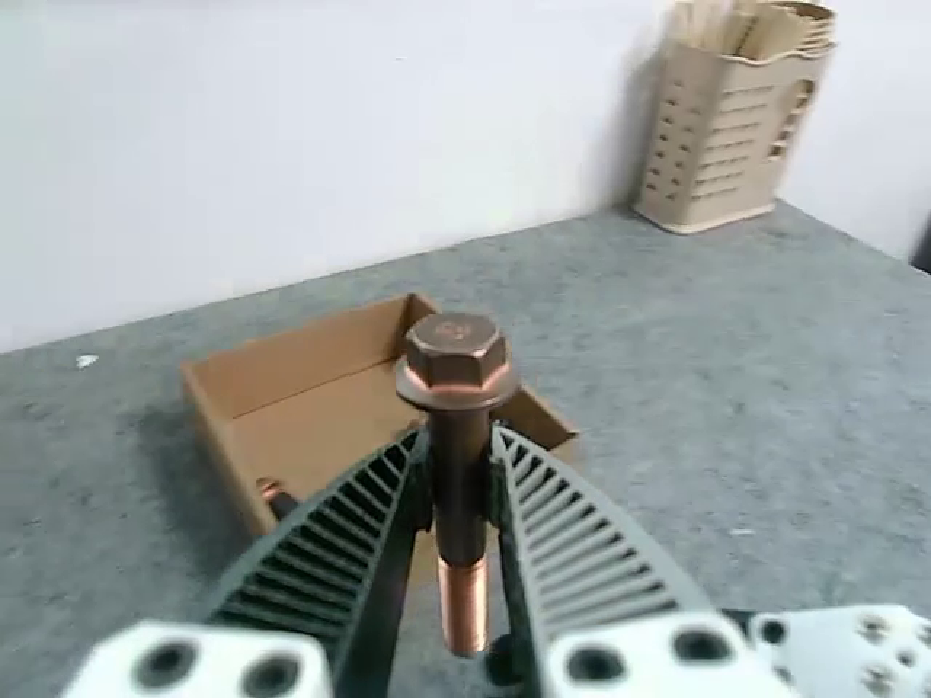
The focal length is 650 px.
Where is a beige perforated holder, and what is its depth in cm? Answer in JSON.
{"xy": [732, 112], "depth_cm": 57.5}
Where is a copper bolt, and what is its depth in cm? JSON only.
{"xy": [454, 374], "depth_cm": 10.8}
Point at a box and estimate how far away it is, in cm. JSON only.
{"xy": [298, 403], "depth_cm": 41.0}
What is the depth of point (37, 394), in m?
0.404
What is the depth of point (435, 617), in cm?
30.7
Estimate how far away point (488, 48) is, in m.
0.501
